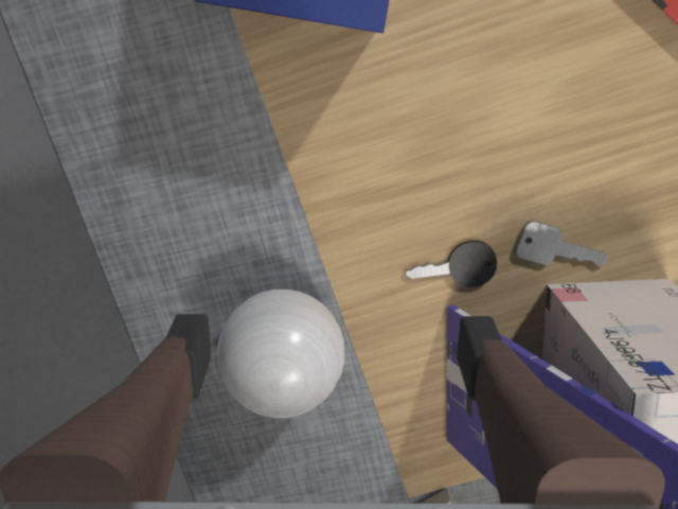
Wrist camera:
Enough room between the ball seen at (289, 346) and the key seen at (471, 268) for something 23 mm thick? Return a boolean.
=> True
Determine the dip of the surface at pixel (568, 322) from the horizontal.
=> Roughly 90°
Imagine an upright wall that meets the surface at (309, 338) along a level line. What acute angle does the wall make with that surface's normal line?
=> Roughly 50°
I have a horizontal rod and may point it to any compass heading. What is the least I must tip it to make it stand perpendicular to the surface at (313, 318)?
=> Roughly 21°
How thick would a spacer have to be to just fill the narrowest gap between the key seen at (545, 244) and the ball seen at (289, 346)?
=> Roughly 105 mm
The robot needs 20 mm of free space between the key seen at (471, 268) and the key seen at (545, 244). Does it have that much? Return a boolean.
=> False
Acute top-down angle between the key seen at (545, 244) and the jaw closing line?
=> Roughly 15°
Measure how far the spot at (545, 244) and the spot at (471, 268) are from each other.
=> Roughly 41 mm
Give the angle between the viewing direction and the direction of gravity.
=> Roughly 19°
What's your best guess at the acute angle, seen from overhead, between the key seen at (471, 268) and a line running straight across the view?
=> Roughly 28°
